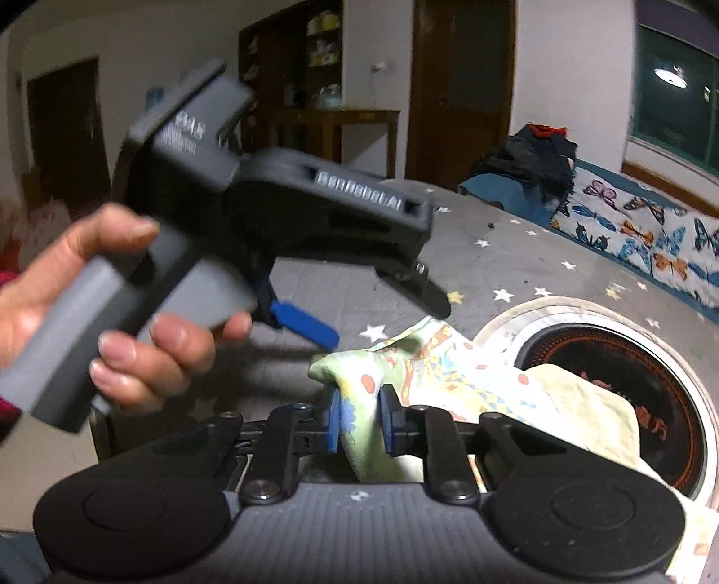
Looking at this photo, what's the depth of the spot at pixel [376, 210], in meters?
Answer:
0.123
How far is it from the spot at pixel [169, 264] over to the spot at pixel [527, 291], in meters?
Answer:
0.368
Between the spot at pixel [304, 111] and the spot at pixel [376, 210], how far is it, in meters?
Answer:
2.563
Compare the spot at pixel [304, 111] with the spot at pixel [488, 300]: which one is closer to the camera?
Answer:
spot at pixel [488, 300]
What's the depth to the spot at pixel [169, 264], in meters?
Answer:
0.117
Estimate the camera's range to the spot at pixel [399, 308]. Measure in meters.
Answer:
0.328
